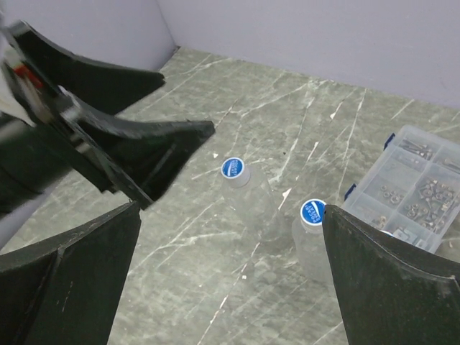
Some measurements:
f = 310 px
Q: How deep is the cap at (x=234, y=169) relative to the fingertips, in the gripper's pointing direction?
A: About 6 in.
